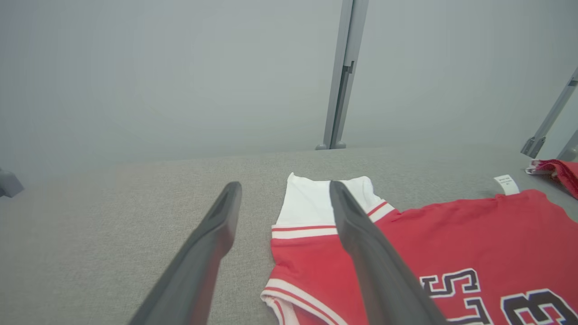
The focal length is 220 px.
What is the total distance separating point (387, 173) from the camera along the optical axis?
0.371 meters

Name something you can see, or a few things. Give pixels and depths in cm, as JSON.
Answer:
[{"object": "garment", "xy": [452, 244], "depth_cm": 24.5}]

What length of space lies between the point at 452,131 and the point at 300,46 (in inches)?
26.94

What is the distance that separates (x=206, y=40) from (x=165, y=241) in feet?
1.664

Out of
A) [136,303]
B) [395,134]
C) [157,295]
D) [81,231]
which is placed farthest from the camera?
[395,134]

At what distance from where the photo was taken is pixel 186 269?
0.206ft

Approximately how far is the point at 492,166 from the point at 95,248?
2.104 feet

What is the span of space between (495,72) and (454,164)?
2.013ft

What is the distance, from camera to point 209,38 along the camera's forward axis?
53.4 cm

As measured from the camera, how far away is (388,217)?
26.5 cm

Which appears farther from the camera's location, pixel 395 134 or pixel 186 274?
pixel 395 134

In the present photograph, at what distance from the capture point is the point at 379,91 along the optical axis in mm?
704

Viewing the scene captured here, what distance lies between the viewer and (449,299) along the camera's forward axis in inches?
7.73

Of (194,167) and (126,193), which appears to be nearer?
(126,193)

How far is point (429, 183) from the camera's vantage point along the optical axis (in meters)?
0.350

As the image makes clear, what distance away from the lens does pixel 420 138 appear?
840mm

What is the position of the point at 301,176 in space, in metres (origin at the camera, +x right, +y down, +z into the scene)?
(0.018, 0.003, 0.355)

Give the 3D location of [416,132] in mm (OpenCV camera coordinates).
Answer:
(474, -156, 822)
